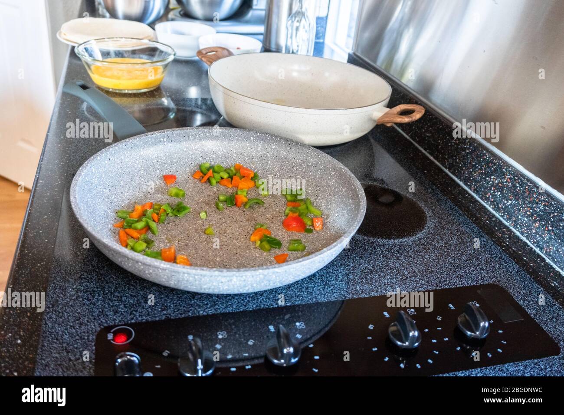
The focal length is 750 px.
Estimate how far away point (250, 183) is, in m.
1.106
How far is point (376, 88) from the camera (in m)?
1.272
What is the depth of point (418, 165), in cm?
124.7
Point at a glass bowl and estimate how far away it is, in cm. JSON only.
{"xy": [125, 63], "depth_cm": 131.5}
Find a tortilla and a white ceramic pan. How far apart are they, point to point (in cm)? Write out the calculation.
Tortilla: pixel (103, 28), depth ≈ 159.2 cm
White ceramic pan: pixel (300, 96), depth ≈ 134.5 cm
Difference across the image ≈ 44.8 cm
Depth difference = 159.2 - 134.5 = 24.7 cm
Total distance = √(difference across the image² + depth difference²) = √(44.8² + 24.7²) = 51.2 cm
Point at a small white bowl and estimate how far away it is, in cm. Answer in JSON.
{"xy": [231, 43], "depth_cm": 153.9}
